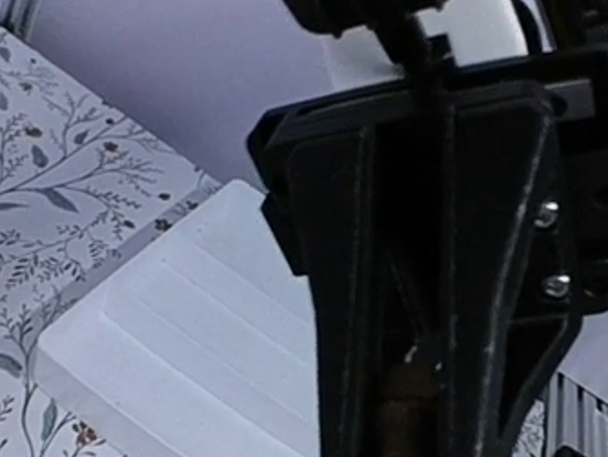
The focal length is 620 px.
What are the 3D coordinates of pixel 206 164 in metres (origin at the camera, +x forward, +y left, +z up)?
(0.657, 0.104, 0.068)

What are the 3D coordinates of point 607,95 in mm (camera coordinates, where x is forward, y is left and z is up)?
(131, -70, 32)

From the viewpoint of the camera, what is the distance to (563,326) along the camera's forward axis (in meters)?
0.134

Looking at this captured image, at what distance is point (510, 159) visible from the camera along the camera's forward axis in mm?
114

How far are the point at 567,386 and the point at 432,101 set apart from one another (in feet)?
1.887

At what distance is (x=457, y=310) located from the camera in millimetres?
101

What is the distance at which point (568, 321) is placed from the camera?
5.31 inches

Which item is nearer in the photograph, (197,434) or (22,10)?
(197,434)

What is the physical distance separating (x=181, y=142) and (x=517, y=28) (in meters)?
0.551

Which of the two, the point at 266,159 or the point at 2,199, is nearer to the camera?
the point at 266,159

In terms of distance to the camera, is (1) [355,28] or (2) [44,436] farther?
(2) [44,436]

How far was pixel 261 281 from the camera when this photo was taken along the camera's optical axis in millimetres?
508

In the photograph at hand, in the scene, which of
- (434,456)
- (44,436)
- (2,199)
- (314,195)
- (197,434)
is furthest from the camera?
(2,199)

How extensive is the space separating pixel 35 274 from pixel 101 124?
8.23 inches

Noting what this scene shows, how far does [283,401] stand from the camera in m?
0.425

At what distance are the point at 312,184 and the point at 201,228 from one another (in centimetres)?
37.9

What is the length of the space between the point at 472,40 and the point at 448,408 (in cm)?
9.0

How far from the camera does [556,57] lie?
13.5 cm

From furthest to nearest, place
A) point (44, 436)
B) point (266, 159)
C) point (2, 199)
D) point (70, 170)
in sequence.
point (70, 170) → point (2, 199) → point (44, 436) → point (266, 159)

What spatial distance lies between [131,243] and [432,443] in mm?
413

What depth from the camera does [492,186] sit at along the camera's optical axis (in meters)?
0.112

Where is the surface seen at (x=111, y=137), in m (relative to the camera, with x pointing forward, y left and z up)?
(0.565, 0.182, 0.085)

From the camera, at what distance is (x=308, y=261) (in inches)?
4.79
